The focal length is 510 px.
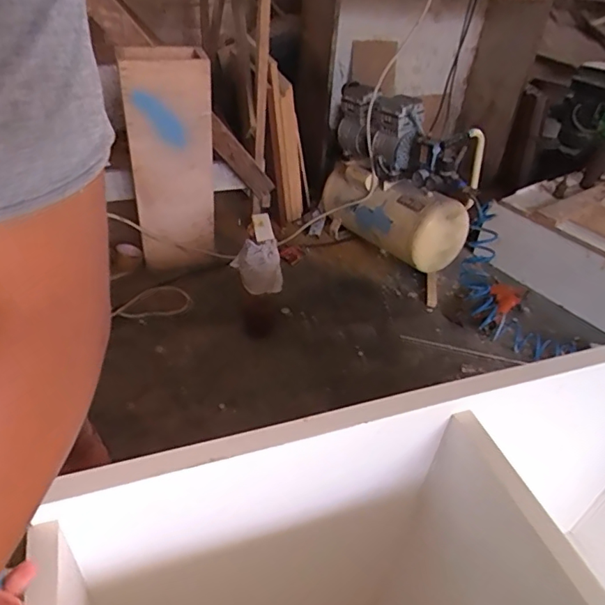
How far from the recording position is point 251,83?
158.4 centimetres

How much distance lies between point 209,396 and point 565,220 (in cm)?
123.0

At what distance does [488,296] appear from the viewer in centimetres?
148.9

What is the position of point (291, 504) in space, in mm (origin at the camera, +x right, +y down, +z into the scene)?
(-11, 207, 523)

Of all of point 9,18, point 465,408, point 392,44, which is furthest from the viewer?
point 392,44

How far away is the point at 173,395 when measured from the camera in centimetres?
119.1

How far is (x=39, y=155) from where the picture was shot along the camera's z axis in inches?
7.67

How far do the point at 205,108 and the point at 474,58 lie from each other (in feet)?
5.359

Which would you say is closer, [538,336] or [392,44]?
[538,336]

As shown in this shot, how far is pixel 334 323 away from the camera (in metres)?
1.453

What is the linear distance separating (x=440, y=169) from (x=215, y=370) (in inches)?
34.81

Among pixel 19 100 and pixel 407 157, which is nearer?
pixel 19 100

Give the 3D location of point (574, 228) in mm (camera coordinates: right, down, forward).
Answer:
(866, -236, 1624)

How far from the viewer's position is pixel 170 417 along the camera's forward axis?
3.799 feet

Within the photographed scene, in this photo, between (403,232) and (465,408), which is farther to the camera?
(403,232)

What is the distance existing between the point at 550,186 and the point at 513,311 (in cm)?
52.1

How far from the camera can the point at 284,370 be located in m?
1.304

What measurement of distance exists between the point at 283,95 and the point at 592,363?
53.44 inches

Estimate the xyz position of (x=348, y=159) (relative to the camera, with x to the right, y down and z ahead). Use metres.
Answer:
(0.158, -0.485, 1.738)

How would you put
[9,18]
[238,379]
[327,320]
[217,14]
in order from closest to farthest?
1. [9,18]
2. [238,379]
3. [327,320]
4. [217,14]

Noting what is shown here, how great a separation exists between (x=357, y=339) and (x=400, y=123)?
25.67 inches

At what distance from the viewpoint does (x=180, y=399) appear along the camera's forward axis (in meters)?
1.193

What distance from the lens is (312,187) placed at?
1996 mm
